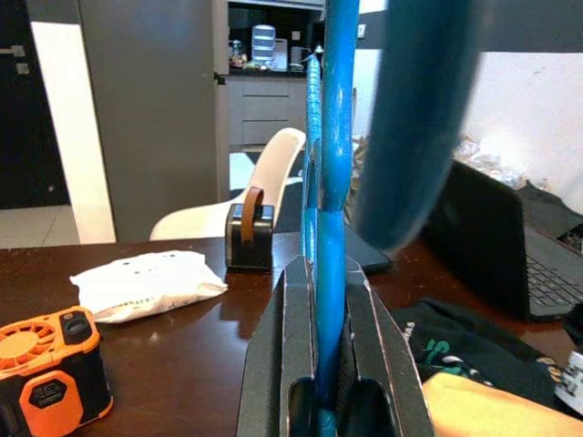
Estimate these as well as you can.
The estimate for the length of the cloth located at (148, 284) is 15.6 cm.
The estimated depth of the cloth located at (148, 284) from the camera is 43.5 cm.
